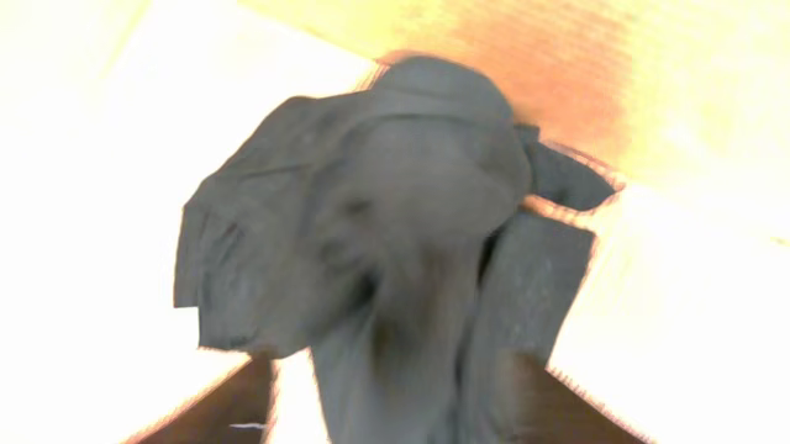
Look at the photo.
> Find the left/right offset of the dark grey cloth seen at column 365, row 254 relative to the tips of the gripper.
Left: 2.0cm
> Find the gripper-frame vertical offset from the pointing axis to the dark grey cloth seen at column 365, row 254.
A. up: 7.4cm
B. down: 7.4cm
B.
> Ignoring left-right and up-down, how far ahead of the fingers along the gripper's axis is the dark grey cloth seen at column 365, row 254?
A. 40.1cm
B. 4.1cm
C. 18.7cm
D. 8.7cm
C.
